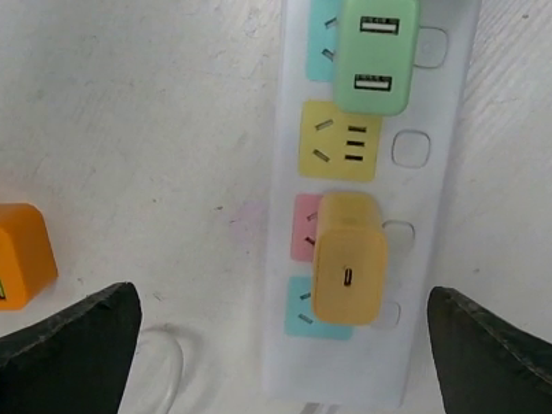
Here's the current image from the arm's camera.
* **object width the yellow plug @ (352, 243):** 3 cm
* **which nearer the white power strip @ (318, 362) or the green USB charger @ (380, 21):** The green USB charger
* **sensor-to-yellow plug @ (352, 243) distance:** 20 cm
